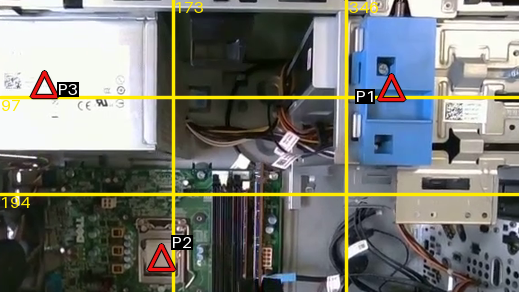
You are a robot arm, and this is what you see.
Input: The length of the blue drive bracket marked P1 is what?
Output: It's about 82 mm long.
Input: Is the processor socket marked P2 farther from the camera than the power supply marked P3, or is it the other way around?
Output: The farther one is the processor socket.
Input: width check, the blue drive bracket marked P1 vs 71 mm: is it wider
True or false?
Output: false
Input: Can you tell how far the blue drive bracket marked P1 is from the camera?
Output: About 196 mm.
